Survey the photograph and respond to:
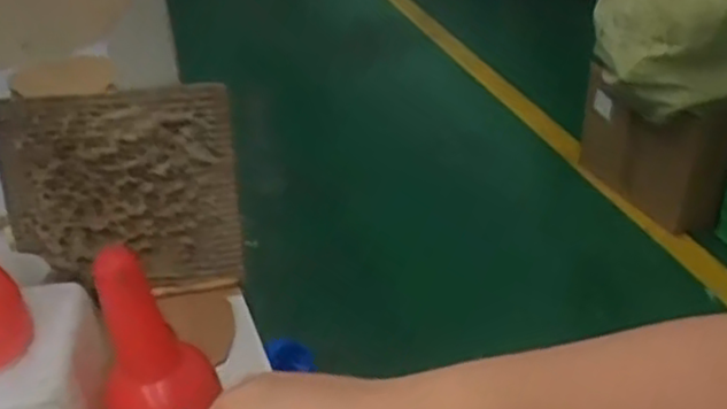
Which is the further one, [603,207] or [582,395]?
[603,207]

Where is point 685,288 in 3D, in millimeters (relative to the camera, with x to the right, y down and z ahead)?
(773, 203, 1882)

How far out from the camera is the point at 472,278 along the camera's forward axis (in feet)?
6.950

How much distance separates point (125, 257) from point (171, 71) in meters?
0.229

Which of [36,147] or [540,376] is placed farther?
[36,147]

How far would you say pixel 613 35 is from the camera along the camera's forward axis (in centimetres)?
189.5

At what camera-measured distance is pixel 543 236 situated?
1.971m

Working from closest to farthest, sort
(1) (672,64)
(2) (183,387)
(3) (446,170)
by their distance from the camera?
1. (2) (183,387)
2. (1) (672,64)
3. (3) (446,170)

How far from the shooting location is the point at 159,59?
627 mm

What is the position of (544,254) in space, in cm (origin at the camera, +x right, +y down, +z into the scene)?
(46.0, 12.7, 200.6)

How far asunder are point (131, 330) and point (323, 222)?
169.5cm

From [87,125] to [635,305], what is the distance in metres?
1.619

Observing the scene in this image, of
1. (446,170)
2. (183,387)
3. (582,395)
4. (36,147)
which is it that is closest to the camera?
(582,395)

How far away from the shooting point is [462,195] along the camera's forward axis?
197.3 centimetres

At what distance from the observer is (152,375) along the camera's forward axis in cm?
48.3

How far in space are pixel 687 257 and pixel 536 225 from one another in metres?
0.365

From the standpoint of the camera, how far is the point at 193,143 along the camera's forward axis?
648mm

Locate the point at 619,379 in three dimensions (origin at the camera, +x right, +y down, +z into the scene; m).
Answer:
(0.110, 0.075, 0.337)

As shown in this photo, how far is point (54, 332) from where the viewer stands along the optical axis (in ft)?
1.546

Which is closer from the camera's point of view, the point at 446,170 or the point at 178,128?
the point at 178,128

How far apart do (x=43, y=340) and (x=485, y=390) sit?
0.268 m

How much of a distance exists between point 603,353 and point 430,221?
1.715m

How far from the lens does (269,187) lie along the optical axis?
7.088 ft
